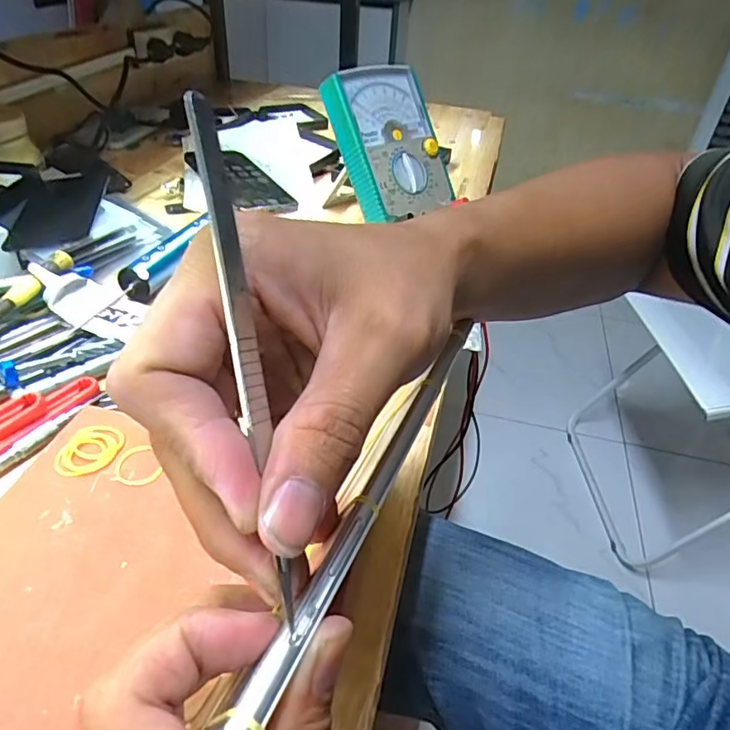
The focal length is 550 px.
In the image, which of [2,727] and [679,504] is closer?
[2,727]

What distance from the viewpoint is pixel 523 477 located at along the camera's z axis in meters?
1.292

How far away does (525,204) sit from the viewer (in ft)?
0.795

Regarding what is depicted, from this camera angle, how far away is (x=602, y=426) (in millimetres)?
1446

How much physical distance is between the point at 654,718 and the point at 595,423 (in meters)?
1.167

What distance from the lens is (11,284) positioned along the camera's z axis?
0.429m

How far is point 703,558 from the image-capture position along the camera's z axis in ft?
3.818

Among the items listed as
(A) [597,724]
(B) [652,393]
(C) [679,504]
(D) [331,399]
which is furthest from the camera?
(B) [652,393]

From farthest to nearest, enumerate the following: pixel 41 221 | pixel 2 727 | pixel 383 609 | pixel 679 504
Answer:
pixel 679 504, pixel 41 221, pixel 383 609, pixel 2 727

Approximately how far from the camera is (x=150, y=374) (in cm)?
12.5

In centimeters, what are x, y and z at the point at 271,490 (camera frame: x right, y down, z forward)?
(-2.2, 2.9, 12.8)

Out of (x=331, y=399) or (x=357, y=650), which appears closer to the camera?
(x=331, y=399)

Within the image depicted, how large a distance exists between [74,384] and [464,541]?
0.314 m

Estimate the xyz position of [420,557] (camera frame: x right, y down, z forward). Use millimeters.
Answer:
(44, 152, 432)

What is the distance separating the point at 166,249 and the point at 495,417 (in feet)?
3.571

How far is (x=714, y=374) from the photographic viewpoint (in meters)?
0.836

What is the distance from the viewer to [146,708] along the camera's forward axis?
0.116 metres

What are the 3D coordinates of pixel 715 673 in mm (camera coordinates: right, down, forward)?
(246, 216, 383)

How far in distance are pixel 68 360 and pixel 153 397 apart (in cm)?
29.1

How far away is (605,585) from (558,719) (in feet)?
0.364

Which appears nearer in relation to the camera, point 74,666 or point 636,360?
point 74,666

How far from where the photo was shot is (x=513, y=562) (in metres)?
0.433

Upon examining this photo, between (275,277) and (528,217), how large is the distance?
0.142 metres
